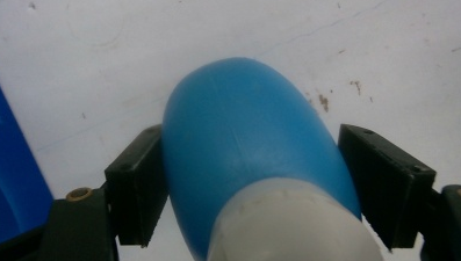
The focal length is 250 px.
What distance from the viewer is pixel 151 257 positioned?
0.241 meters

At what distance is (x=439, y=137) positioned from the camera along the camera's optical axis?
0.764 ft

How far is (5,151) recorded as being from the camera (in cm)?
20.2

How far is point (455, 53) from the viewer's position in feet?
0.738

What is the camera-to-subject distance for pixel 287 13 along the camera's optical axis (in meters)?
0.219

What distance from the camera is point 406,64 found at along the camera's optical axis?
225 mm

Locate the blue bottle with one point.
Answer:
(246, 143)

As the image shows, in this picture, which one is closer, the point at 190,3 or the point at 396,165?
the point at 396,165

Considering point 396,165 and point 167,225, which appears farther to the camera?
point 167,225

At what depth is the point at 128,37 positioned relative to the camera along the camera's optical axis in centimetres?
22.0

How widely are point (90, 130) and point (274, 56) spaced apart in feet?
0.587

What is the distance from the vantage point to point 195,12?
218mm

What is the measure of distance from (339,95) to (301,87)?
0.118 ft

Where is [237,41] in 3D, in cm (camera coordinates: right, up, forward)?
(0.6, 7.8, 22.1)

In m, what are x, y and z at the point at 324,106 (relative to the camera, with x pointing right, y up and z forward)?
(0.085, 0.022, 0.228)

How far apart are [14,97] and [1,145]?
0.047 m

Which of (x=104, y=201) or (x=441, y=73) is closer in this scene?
(x=104, y=201)

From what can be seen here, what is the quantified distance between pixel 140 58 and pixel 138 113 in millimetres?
48
